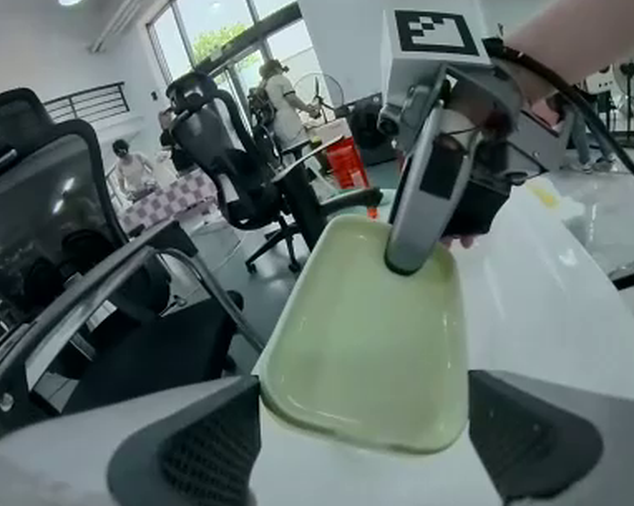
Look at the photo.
Input: How far into the scene is the spot at pixel <211, 194>, counting from the camera? Give it in metres.
Output: 2.06 meters.
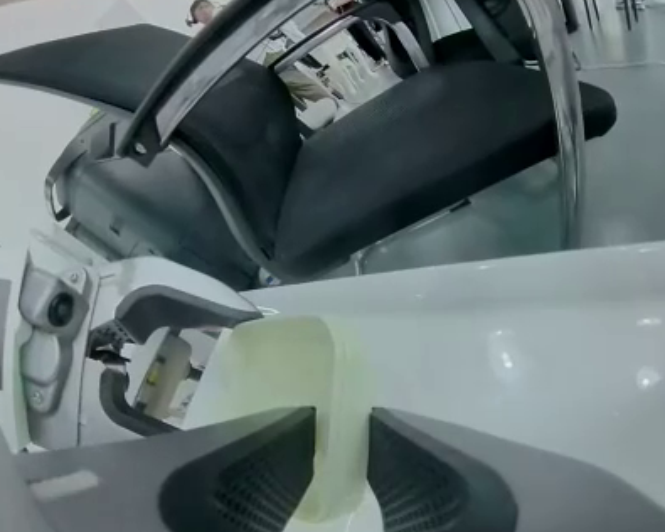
Input: How far into the scene is the spot at pixel <147, 381>, counting from the camera? Give it in metres.
Output: 0.45 meters.
